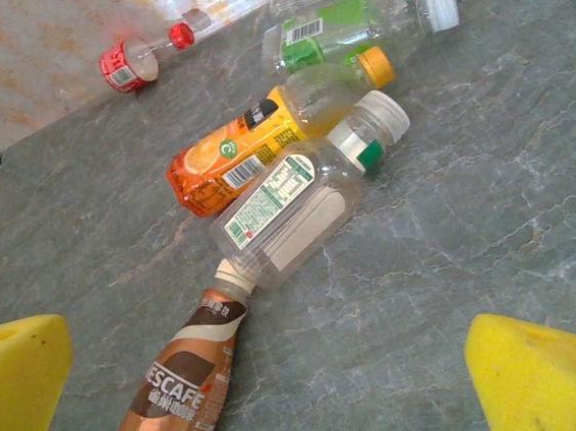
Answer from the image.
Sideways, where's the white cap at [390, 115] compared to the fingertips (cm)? right: 9 cm
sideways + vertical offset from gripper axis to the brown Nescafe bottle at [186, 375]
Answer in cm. left: 5 cm, down: 16 cm
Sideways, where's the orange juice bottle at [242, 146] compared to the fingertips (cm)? left: 2 cm
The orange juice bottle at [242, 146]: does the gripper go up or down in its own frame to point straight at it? down
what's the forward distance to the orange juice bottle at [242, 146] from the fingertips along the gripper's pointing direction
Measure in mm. 232 mm
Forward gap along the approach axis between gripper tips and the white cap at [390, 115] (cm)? 20 cm
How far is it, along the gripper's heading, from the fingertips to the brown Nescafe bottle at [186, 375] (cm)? 11 cm
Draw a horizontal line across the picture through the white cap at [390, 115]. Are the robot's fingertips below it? yes
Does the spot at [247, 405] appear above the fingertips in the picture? no
